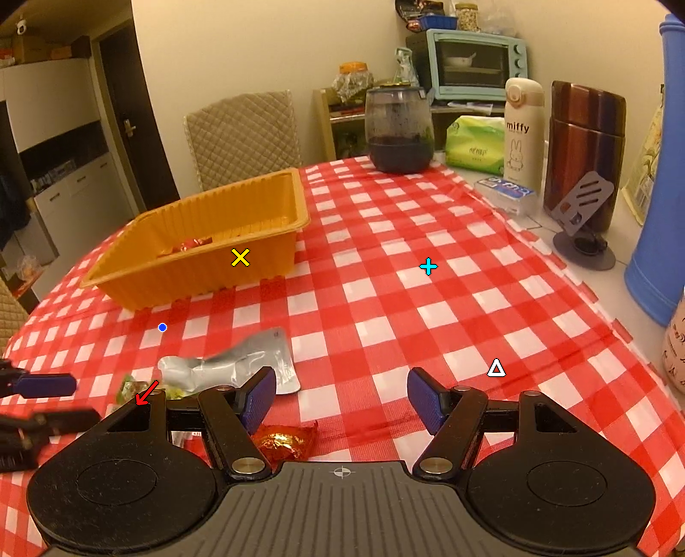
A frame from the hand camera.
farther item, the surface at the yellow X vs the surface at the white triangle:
The surface at the yellow X.
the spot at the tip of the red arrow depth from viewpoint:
74mm.
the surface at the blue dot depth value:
305mm.
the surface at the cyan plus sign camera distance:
321mm.
